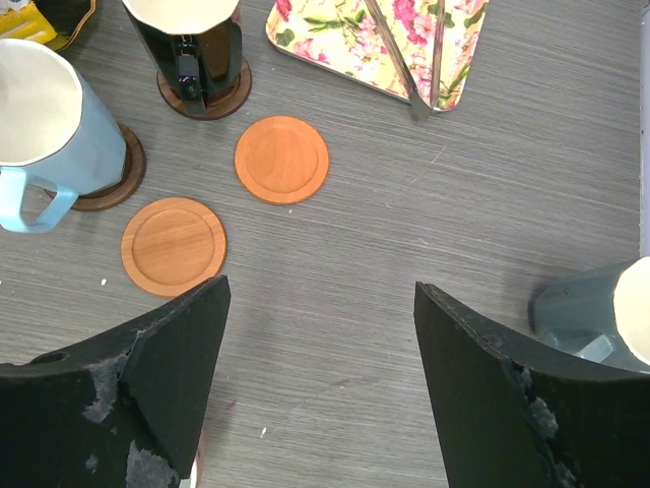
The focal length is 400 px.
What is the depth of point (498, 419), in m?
0.079
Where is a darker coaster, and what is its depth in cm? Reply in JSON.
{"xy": [226, 104], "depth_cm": 38.2}
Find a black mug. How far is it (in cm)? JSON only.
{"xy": [199, 63], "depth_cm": 30.0}
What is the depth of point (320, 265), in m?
0.367
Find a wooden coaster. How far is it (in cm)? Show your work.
Position in the image: (280, 153)
Opposite edges: (235, 160), (328, 160)
Size in the image = 328 − 235 = 93 px
Physical size ≈ 8.8 cm
Depth = focal length × physical size ÷ size in the image = 400 × 8.8 ÷ 93 = 37.8 cm
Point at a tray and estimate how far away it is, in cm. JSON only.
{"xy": [332, 35], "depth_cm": 41.9}
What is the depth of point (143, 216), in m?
0.348
